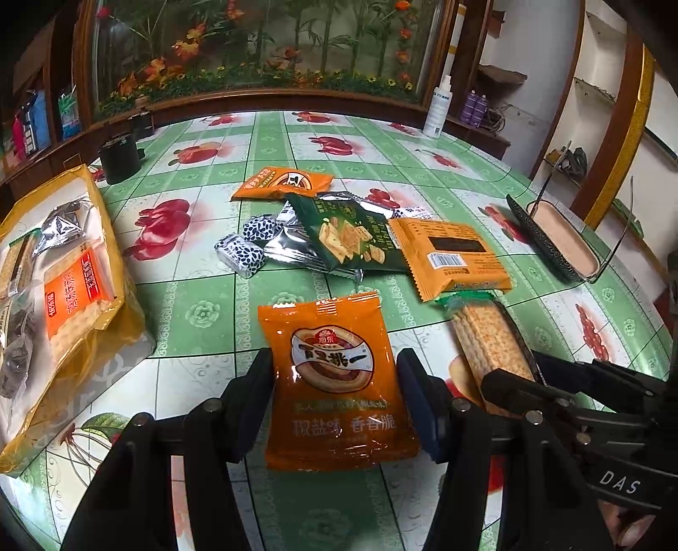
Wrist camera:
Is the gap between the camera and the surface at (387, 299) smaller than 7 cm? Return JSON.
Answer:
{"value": false}
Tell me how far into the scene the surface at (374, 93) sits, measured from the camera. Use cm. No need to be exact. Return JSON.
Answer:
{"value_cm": 107}
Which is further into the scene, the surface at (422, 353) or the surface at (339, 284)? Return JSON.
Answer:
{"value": "surface at (339, 284)"}
